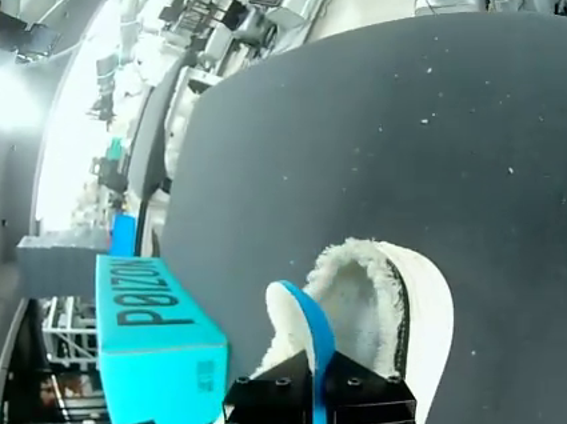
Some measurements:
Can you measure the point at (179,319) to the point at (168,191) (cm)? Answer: 99
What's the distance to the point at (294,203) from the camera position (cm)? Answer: 25
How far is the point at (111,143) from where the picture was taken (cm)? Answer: 431
